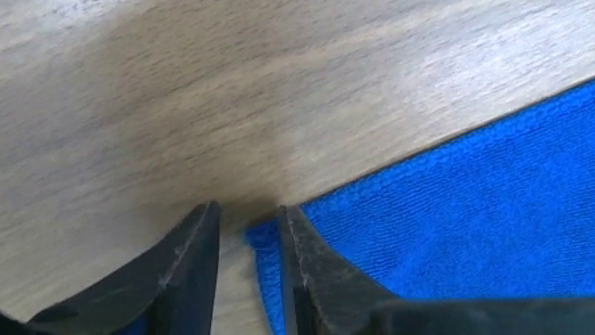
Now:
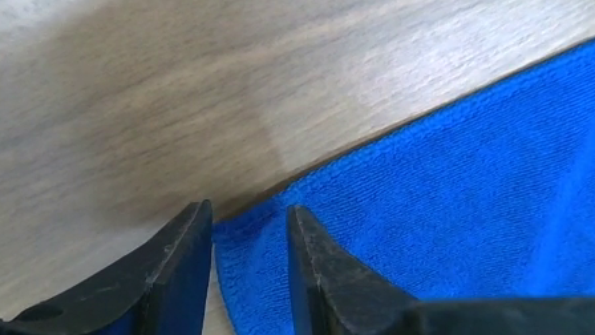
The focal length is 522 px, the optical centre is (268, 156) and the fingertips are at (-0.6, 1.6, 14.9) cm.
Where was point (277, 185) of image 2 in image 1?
[324, 193]
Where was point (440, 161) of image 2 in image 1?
[501, 174]
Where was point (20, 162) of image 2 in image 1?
[65, 164]
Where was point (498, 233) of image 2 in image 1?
[561, 252]
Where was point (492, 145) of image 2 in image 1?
[558, 158]
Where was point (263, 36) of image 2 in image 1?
[318, 38]
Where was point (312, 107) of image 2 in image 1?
[367, 113]
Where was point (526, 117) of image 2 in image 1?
out of view
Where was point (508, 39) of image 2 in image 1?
[581, 44]
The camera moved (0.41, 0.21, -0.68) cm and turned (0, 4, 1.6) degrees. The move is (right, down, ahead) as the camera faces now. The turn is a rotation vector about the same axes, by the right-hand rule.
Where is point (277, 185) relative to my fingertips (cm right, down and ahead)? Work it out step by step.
In image 1: (324, 193)
Lens distortion: small, but there's too little parallax to triangulate reliably
Estimated depth ≈ 16.2 cm
Right of the camera = (x - centre x) * depth / focal length = (277 - 268) * 16.2 / 522 = 0.3 cm
Down from the camera = (y - centre y) * depth / focal length = (185 - 156) * 16.2 / 522 = 0.9 cm
Offset = (right, down, depth) - fingertips = (0.3, 0.9, 16.2) - (-0.6, 1.6, 14.9) = (0.9, -0.7, 1.3) cm
Between the fingers? maybe
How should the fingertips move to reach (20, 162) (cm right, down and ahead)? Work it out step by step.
In image 1: (65, 164)
Lens distortion: small
Without the rotation = (65, 164) rotated by (0, -4, -1.6) degrees = (22, 171)
Disparity in y = 171 - 162 = 9 px, too small to triangulate
Estimated depth ≈ 14.3 cm
Right of the camera = (x - centre x) * depth / focal length = (20 - 268) * 14.3 / 522 = -6.8 cm
Down from the camera = (y - centre y) * depth / focal length = (162 - 156) * 14.3 / 522 = 0.2 cm
Offset = (right, down, depth) - fingertips = (-6.8, 0.2, 14.3) - (-0.6, 1.6, 14.9) = (-6.2, -1.4, -0.6) cm
Between the fingers? no
